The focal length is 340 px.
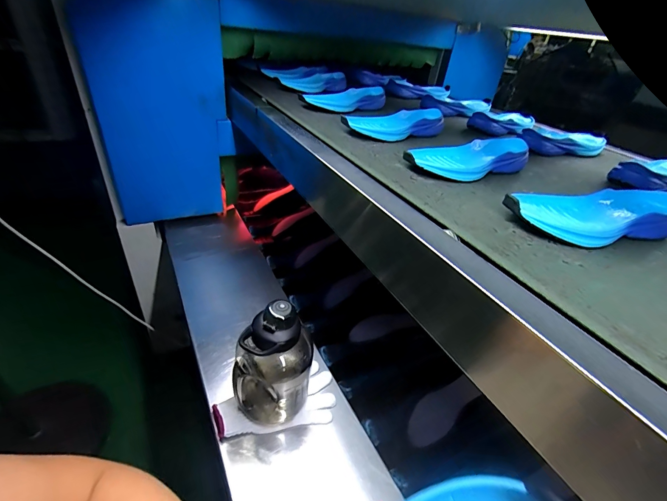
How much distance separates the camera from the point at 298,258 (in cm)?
101.1

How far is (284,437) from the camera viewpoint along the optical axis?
0.584 metres

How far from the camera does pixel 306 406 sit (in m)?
0.623

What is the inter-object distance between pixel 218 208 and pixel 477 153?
0.832 m

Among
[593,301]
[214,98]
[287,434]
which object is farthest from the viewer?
[214,98]

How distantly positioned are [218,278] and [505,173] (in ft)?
2.325

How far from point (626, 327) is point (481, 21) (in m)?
1.201

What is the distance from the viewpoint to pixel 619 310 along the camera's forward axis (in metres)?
0.309

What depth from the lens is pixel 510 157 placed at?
0.570 metres

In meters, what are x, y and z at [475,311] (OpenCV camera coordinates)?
(0.301, 0.130, 0.712)

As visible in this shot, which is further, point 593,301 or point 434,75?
point 434,75

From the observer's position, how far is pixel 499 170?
57.1 centimetres

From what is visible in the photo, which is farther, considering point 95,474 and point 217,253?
point 217,253

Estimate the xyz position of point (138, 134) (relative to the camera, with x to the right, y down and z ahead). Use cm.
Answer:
(-52.5, -31.1, 89.8)

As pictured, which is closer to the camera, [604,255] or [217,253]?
[604,255]

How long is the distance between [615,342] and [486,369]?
45.6 centimetres

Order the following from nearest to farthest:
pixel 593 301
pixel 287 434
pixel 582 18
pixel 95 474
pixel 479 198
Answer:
pixel 95 474
pixel 593 301
pixel 479 198
pixel 287 434
pixel 582 18

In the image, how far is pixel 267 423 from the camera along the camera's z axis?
58.3cm

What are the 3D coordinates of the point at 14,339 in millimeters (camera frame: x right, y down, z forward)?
(-1126, 314, 1183)

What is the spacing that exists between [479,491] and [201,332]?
65.2cm

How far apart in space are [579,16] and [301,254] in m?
1.255

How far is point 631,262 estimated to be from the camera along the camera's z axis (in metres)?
0.387

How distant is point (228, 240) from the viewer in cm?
102.9
